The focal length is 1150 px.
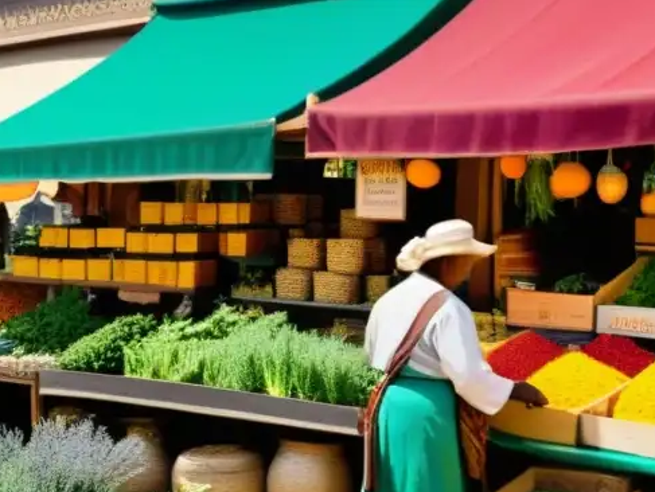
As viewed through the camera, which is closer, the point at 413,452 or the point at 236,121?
the point at 413,452

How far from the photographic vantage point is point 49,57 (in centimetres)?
1215

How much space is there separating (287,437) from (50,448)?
2.74m

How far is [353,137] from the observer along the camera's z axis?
6294mm

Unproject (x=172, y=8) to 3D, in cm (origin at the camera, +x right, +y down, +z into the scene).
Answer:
(-131, -200, 986)

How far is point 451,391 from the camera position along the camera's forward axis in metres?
5.12

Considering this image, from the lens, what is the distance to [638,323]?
19.8ft

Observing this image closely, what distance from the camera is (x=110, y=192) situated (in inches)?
429

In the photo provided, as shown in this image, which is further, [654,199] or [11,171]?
[11,171]

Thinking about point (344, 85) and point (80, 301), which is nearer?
point (344, 85)

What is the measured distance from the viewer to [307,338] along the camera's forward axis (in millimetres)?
6463

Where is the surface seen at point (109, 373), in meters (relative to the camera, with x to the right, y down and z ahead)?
(-1.41, 0.82, 7.37)

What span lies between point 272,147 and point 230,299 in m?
2.06

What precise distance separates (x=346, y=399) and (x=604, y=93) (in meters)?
2.07

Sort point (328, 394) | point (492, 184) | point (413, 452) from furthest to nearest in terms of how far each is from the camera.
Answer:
point (492, 184)
point (328, 394)
point (413, 452)

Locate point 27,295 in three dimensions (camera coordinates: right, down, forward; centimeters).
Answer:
(-263, 43, 1002)

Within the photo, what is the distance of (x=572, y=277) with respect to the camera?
21.6 ft

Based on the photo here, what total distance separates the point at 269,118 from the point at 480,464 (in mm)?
2486

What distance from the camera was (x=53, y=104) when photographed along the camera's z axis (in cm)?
890

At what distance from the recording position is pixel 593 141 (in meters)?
5.25

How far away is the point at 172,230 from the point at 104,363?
5.36 feet

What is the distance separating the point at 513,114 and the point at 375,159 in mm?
1498

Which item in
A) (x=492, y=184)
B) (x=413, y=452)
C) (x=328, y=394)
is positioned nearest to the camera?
(x=413, y=452)
